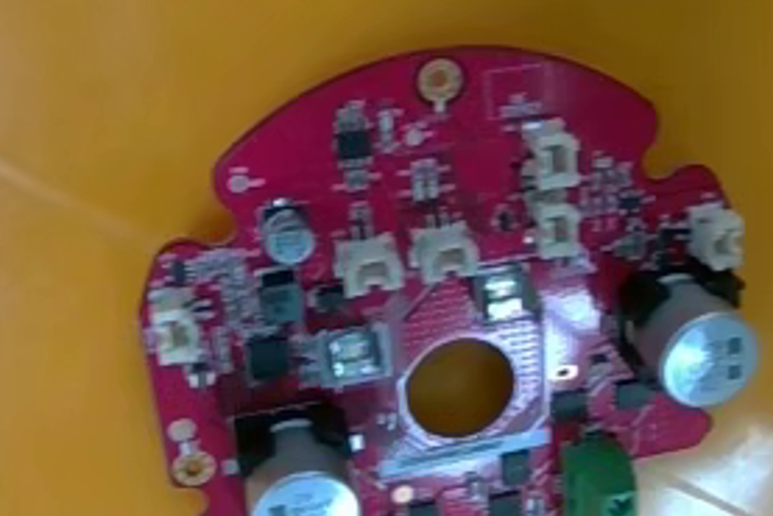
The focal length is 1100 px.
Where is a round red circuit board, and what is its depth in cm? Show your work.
Pixel: (459, 316)
Edge pixels: (144, 339), (739, 294)
Apparent span = √((739 − 144)² + (339 − 294)²) = 597 px
True span ≈ 8.8 cm
Depth = focal length × true span ÷ apparent span = 1100 × 8.8 ÷ 597 = 16.2 cm
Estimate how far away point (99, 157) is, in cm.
16.1
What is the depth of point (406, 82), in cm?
15.2
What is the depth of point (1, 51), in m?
0.155
